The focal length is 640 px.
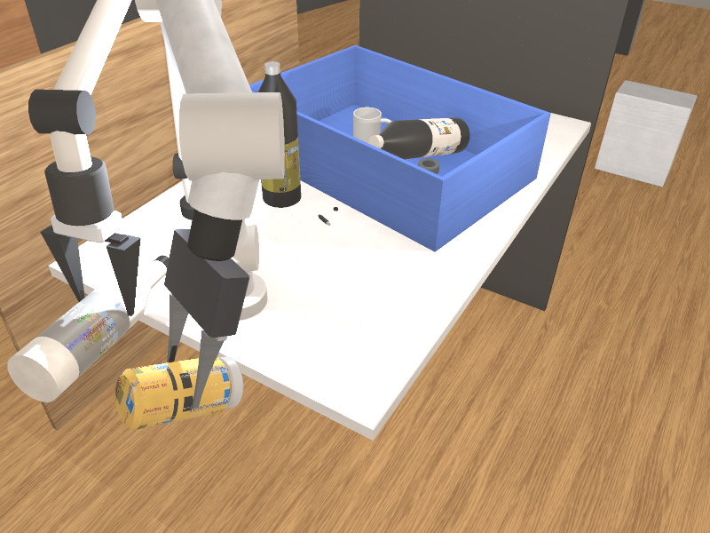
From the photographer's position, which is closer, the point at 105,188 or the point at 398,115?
the point at 105,188

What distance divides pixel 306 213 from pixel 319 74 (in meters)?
0.470

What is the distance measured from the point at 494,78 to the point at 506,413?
0.976 meters

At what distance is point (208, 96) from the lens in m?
0.563

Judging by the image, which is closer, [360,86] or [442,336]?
[442,336]

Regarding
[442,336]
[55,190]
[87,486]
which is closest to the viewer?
[55,190]

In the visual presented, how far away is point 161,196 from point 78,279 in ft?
1.867

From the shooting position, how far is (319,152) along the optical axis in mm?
1416

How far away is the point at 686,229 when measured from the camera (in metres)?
2.595

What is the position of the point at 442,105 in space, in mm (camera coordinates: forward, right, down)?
(1614, 222, -409)

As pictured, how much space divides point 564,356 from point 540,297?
23.4cm

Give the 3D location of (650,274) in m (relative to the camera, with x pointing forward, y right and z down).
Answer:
(2.367, 1.098, 0.031)

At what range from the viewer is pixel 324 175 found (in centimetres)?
144.1

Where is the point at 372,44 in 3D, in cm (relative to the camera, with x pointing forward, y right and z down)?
(199.8, 5.4, -69.5)

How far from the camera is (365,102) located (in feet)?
5.910

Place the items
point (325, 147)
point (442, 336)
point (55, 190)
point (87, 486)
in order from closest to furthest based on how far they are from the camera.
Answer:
point (55, 190) → point (442, 336) → point (325, 147) → point (87, 486)

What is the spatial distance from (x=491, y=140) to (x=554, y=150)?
196 millimetres

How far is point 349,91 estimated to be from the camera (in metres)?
1.792

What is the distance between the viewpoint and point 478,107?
5.052ft

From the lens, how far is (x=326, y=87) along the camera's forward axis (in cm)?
171.4

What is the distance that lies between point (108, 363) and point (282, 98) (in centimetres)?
105.7

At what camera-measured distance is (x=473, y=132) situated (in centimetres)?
158.7
